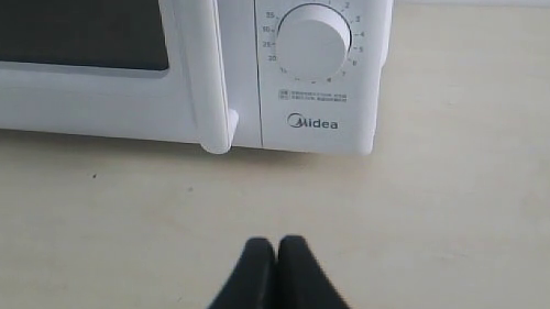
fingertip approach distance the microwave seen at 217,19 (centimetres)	22.0
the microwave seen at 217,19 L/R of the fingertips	left
